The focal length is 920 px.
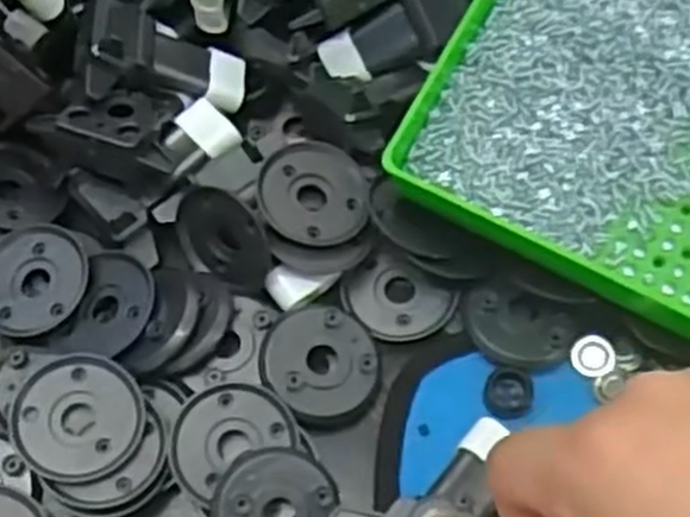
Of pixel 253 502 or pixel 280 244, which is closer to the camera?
pixel 253 502

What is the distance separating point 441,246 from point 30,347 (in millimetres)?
152

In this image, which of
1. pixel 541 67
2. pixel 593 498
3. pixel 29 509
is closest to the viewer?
pixel 593 498

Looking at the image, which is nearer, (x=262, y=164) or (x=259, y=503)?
(x=259, y=503)

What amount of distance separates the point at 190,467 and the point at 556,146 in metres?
0.17

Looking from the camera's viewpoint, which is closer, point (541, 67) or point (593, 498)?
point (593, 498)

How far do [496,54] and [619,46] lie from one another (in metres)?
0.04

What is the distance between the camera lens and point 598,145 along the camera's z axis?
0.32 m

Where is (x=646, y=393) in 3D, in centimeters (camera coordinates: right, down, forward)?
(7.4, 3.3, 22.7)

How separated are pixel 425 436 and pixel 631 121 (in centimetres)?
13.0

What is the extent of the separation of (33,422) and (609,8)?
0.24 m

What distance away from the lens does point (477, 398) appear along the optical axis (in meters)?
0.32

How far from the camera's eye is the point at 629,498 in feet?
0.70

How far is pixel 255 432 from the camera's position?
0.31m

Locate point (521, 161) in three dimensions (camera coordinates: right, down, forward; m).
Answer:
(0.061, -0.034, 0.322)

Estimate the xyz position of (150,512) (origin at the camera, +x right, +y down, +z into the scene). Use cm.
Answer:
(-6.6, 8.6, 31.0)

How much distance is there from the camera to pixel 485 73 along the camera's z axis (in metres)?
0.33

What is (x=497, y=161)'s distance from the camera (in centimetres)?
32.3

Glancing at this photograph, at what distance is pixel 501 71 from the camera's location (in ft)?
1.08

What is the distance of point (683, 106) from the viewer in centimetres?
32.4

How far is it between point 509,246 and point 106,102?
0.514ft

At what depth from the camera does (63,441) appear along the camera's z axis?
0.30m

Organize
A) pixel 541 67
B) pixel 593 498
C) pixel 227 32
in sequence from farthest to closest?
pixel 227 32
pixel 541 67
pixel 593 498
